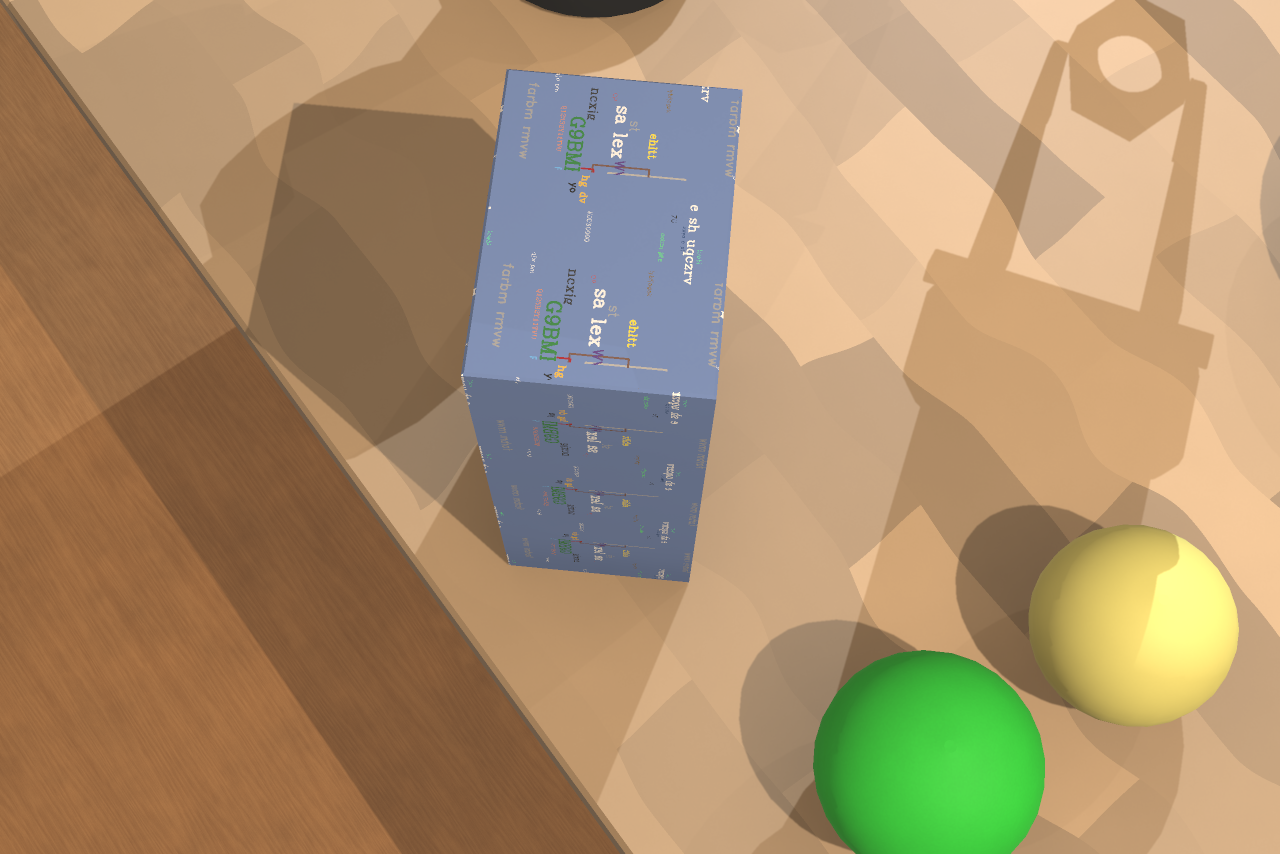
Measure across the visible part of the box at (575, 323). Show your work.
True span ~ 6.4 cm
Endpoints: (470, 314), (721, 336)
Span in pixels = sqrt((721 - 470)**2 + (336 - 314)**2) = 252 px
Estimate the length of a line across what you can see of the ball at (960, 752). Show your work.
True span ~ 7.0 cm
Endpoints: (814, 752), (1043, 752)
Span in pixels = 1043 - 814 = 229 px
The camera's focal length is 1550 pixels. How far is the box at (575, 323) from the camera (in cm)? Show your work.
Depth = focal length * true span / span in pixels = 1550 * 6.4 / 252 = 39.4 cm
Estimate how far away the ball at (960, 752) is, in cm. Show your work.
Depth = focal length * true span / span in pixels = 1550 * 7.0 / 229 = 47.4 cm
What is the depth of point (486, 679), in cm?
116.5
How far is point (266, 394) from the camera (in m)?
1.25
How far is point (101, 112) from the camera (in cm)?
62.1
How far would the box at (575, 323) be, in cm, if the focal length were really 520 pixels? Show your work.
Depth = focal length * true span / span in pixels = 520 * 6.4 / 252 = 13.2 cm
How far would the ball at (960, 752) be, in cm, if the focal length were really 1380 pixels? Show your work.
Depth = focal length * true span / span in pixels = 1380 * 7.0 / 229 = 42.2 cm
